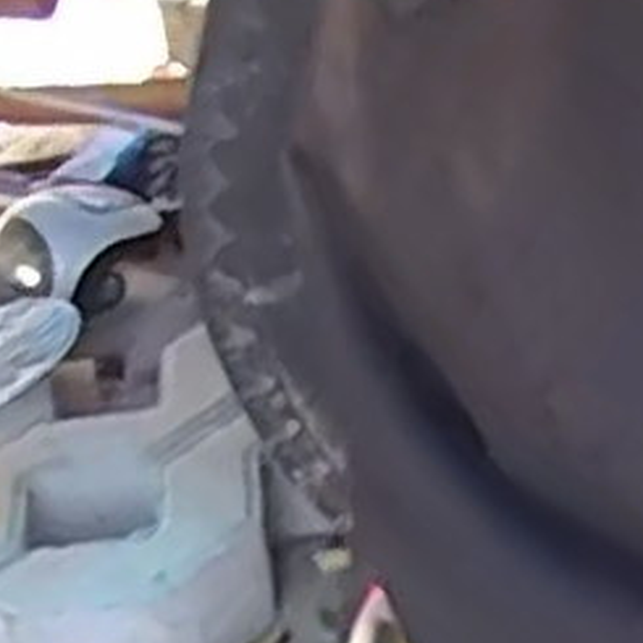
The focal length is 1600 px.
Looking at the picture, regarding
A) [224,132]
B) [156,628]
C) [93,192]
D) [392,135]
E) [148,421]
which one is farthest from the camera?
[93,192]

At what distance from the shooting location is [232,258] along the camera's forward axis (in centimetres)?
76.2

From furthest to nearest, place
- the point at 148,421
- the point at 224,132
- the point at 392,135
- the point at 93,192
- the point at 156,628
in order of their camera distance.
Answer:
1. the point at 93,192
2. the point at 148,421
3. the point at 156,628
4. the point at 224,132
5. the point at 392,135

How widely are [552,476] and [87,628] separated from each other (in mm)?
682

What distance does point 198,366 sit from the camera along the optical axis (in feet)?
3.532

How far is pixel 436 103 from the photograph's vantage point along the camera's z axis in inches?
9.04

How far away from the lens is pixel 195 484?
3.169ft

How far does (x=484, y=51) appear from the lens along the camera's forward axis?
8.84 inches

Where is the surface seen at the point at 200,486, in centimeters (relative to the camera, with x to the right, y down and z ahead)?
(-7.2, 9.9, 96.3)

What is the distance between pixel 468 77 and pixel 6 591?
725 mm

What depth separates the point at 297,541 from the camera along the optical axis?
103.5cm

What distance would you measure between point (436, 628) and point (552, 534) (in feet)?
0.101

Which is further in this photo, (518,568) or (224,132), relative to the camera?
(224,132)

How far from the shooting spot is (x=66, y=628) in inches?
34.75

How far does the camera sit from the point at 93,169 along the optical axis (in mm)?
1447

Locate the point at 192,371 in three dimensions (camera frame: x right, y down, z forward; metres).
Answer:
(-0.086, 0.033, 1.078)

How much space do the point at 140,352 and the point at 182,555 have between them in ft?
1.182

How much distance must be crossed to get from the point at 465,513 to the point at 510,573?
0.014 meters

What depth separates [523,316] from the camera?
221 millimetres

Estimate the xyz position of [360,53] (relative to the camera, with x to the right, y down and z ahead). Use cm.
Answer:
(0.6, -4.0, 23.9)

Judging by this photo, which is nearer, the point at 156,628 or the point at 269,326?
the point at 269,326

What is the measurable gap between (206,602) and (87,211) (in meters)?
0.489

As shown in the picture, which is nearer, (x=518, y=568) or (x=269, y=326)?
(x=518, y=568)
